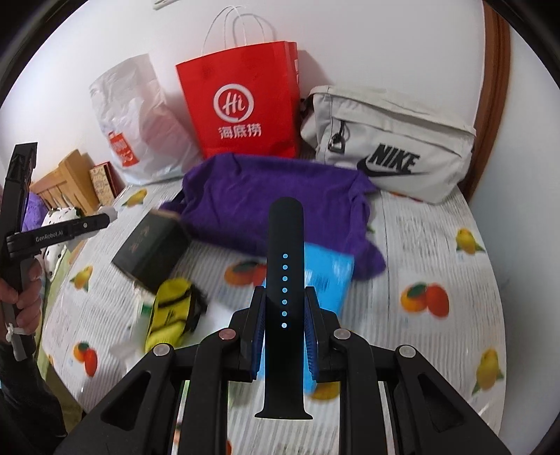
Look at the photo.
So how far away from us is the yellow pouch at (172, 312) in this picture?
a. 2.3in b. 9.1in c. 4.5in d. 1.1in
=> b.
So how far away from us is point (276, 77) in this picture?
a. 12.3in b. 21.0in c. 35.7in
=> a.
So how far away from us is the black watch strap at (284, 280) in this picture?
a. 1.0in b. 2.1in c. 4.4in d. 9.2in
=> c.
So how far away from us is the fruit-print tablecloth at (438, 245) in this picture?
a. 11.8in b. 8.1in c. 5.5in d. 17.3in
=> a.
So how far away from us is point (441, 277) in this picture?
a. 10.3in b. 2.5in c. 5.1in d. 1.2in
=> a.
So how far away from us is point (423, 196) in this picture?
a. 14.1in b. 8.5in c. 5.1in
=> a.
